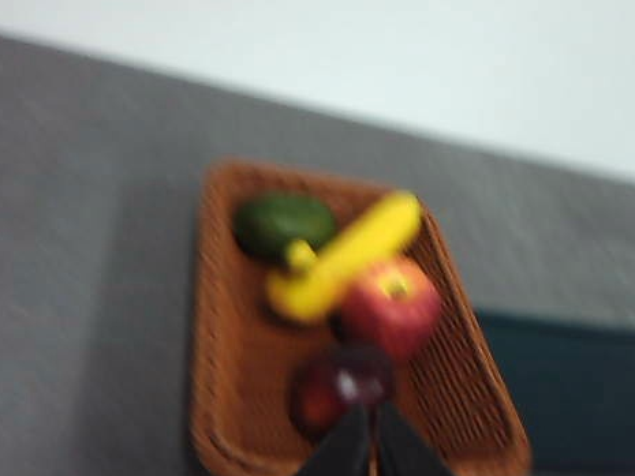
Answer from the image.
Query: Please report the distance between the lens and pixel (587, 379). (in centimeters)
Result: Close to 51.5cm.
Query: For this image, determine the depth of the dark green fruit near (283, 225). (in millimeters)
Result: Estimated at 477mm.
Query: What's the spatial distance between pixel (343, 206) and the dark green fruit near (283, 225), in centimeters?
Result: They're about 8.0cm apart.
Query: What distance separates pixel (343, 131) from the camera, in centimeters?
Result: 75.7cm or so.
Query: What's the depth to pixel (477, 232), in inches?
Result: Looks like 26.0in.
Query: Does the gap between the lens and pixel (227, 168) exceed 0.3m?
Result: yes
